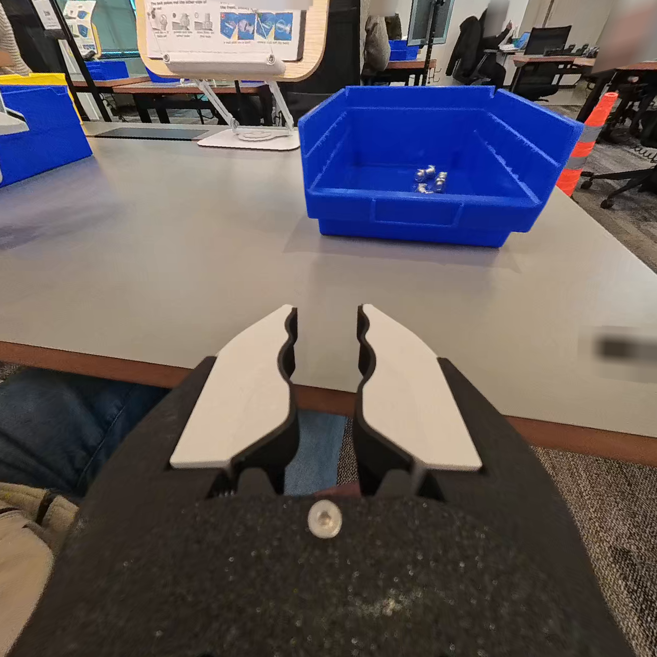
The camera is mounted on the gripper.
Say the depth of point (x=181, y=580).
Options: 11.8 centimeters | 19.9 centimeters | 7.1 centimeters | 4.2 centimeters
4.2 centimeters
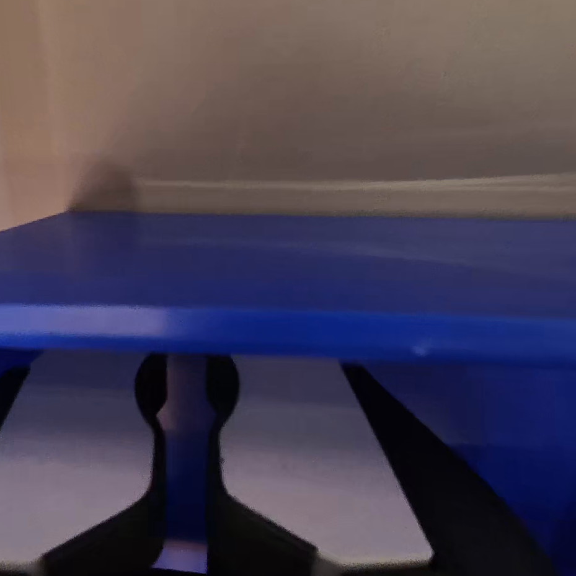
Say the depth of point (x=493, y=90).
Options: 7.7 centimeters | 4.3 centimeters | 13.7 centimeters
13.7 centimeters
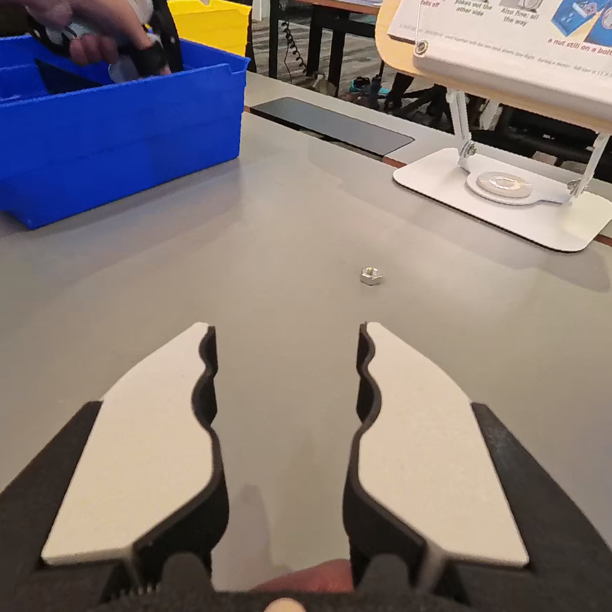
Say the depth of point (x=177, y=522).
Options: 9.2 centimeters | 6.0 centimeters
6.0 centimeters
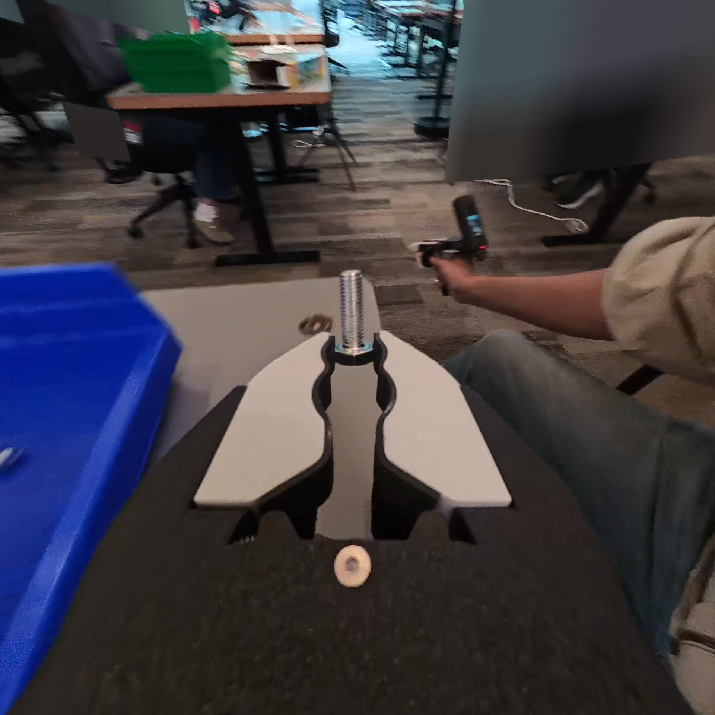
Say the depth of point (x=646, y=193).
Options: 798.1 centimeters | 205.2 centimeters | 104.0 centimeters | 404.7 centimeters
205.2 centimeters
